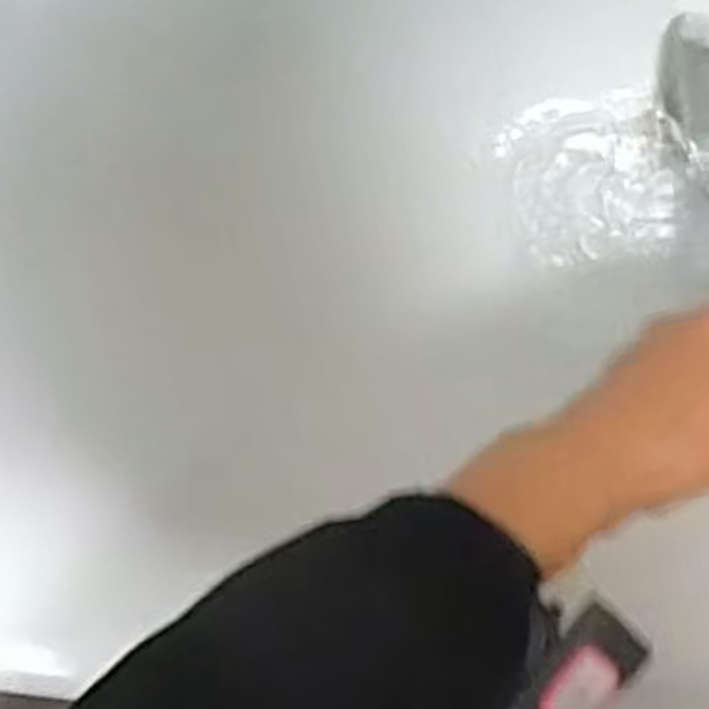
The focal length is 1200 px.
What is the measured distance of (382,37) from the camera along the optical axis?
636 millimetres

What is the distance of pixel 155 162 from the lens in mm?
610

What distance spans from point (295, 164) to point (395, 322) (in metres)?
0.10

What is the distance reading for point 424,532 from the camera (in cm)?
40.5

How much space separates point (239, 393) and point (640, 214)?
9.42 inches

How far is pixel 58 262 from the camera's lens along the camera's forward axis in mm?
597

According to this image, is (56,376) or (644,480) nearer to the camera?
(644,480)

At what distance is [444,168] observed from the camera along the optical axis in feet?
2.17

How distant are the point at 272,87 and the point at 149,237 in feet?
0.33

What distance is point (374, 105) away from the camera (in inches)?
25.42

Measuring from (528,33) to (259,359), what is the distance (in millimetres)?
224

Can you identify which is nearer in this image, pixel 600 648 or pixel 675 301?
pixel 600 648

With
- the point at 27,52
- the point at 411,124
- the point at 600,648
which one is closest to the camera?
the point at 600,648

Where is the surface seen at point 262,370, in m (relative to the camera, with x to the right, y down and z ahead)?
(-0.048, 0.009, 0.644)

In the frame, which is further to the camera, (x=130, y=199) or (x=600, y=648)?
(x=130, y=199)

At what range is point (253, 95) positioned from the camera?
62.3 cm

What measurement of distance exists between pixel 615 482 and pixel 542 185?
0.30m

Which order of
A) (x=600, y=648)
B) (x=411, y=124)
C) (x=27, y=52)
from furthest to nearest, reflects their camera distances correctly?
(x=411, y=124) > (x=27, y=52) > (x=600, y=648)

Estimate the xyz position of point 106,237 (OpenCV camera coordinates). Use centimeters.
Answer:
(-11.9, -5.6, 60.3)

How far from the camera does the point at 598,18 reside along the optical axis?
0.63 meters

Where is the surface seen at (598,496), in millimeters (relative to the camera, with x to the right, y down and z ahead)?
(83, 48, 402)

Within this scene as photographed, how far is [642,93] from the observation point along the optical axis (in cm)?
64.7

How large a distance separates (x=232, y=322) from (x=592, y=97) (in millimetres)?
230
